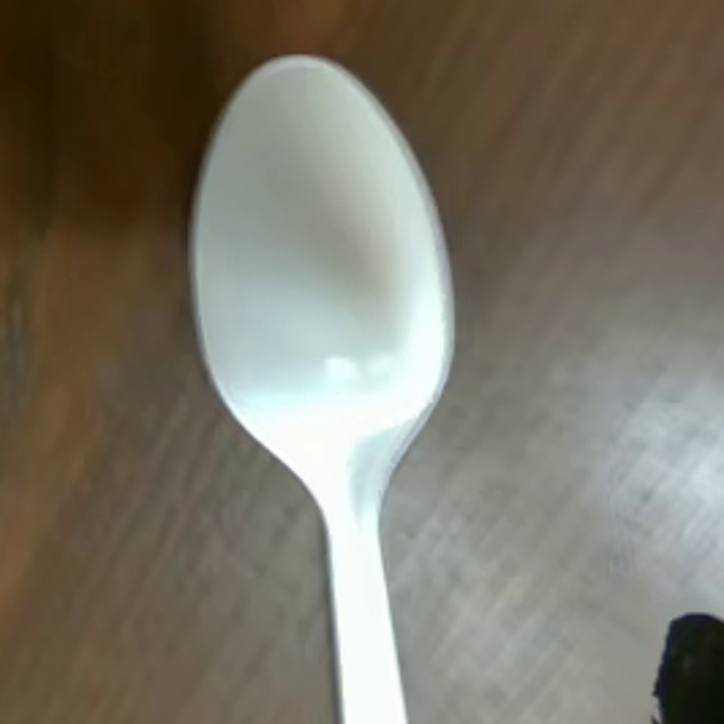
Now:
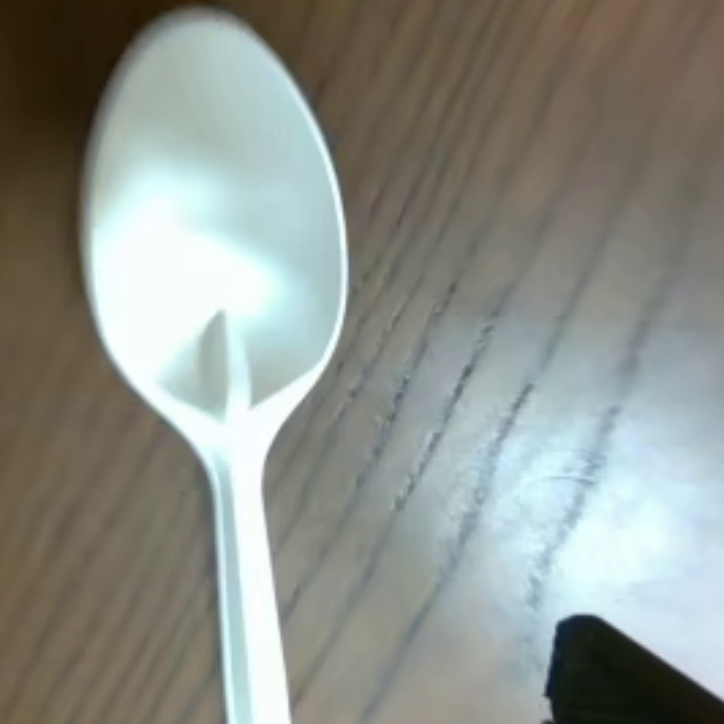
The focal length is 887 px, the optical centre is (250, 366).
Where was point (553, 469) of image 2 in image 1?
out of view
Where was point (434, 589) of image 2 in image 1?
out of view
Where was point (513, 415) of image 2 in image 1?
out of view
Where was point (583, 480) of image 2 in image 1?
out of view
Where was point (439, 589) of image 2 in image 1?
out of view
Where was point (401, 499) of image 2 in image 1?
out of view
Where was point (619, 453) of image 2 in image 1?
out of view
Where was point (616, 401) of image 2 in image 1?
out of view
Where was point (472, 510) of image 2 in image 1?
out of view
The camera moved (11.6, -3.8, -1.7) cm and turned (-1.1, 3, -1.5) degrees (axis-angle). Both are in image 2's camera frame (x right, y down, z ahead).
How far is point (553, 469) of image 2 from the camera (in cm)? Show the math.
Same point in image 1: out of view, so can't triangulate
Depth ≈ 15.2 cm
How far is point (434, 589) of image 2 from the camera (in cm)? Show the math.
Same point in image 1: out of view, so can't triangulate
Depth ≈ 16.0 cm
